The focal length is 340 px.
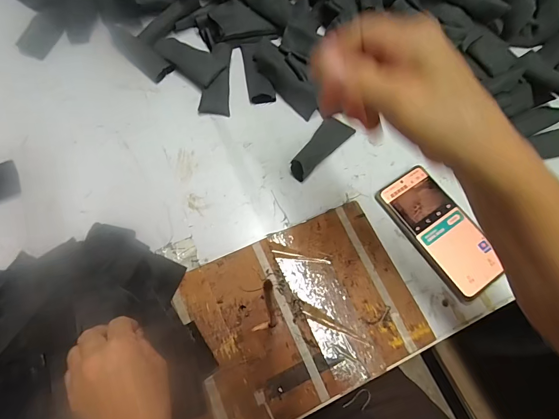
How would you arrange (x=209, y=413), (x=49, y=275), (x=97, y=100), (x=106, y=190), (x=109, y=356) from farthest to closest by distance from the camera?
(x=97, y=100), (x=106, y=190), (x=49, y=275), (x=209, y=413), (x=109, y=356)

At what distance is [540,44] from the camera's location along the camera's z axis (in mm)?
523

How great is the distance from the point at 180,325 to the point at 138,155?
8.90 inches

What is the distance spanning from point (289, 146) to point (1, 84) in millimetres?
409

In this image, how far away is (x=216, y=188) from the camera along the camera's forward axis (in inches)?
16.82

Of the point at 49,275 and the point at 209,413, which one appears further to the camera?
the point at 49,275

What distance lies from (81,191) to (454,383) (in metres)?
0.983

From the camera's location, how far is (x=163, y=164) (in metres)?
0.437

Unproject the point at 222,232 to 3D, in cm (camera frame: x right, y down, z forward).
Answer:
(-6.8, 2.7, 40.8)

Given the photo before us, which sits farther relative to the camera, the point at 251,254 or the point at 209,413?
the point at 251,254

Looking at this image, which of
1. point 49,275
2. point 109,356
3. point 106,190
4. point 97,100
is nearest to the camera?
point 109,356

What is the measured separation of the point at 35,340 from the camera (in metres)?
0.329

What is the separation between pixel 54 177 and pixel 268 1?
368 mm

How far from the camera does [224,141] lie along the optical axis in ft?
1.489

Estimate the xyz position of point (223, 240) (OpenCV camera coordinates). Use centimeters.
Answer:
(-6.6, 3.7, 40.5)

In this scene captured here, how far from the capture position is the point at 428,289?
0.391 m

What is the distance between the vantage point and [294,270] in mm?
384

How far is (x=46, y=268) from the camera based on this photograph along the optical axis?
1.216 feet

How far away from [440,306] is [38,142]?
53.3 cm

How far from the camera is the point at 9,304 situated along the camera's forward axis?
1.138ft

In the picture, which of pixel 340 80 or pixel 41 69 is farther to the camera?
pixel 41 69

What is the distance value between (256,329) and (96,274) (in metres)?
0.181

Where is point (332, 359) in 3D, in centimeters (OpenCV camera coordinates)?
(5.5, 15.6, 35.5)
